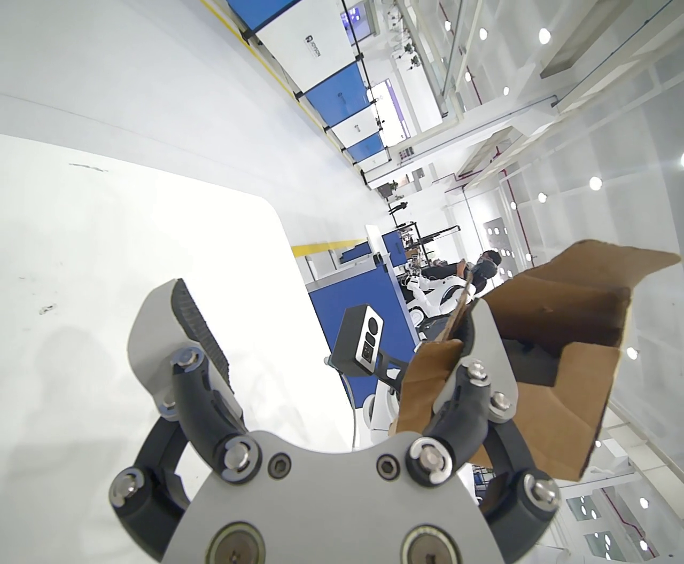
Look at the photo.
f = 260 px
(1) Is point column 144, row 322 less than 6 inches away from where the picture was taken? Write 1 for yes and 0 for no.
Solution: 1
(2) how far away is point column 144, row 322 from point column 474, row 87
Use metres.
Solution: Roughly 8.043 metres.
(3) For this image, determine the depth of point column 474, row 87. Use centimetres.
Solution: Roughly 566.0 centimetres.
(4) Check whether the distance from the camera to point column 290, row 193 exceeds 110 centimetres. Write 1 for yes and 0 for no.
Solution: 1
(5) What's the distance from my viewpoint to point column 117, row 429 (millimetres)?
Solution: Roughly 194 millimetres.
